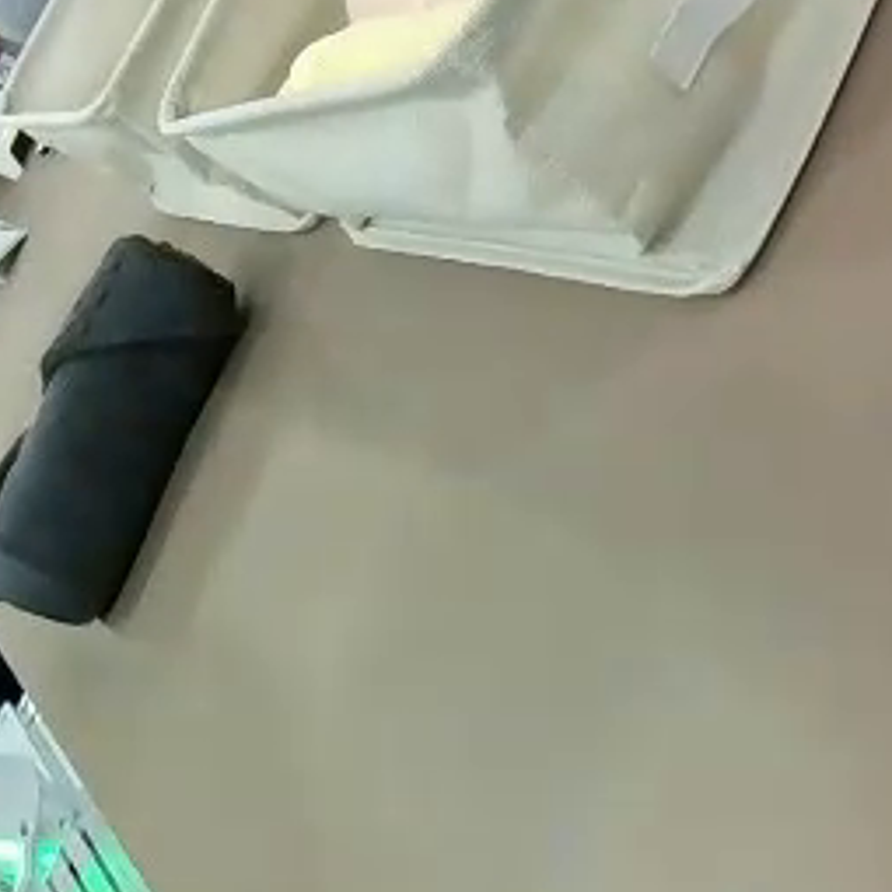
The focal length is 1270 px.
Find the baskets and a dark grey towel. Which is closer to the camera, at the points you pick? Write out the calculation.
Baskets: at (627, 96), depth: about 34.8 cm
Dark grey towel: at (106, 432), depth: about 64.8 cm
Compare the depths: 34.8 < 64.8
Answer: baskets
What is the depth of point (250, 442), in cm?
62.4
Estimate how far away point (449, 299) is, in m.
0.518
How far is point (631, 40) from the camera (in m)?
0.339
